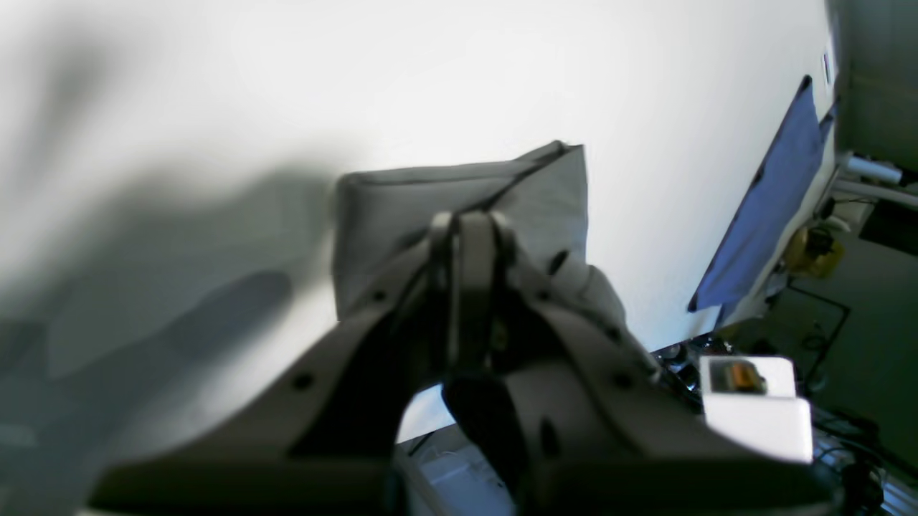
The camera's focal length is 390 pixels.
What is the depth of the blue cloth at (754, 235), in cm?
91.4
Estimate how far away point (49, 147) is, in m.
0.149
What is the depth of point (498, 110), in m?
0.279
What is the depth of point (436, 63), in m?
0.235
